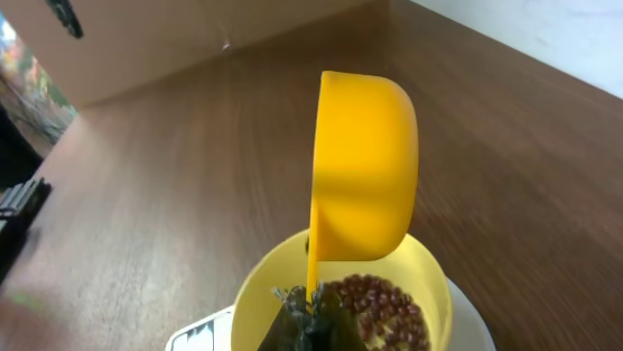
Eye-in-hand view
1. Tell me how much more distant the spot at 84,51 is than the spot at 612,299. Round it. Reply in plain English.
That's about 58 cm.
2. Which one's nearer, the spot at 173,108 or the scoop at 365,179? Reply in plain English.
The scoop at 365,179 is nearer the lens.
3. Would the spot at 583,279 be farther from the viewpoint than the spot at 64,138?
no
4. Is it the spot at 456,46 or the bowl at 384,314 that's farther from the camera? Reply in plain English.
The farther one is the spot at 456,46.
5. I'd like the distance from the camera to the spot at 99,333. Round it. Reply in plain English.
Somewhere near 34 cm.
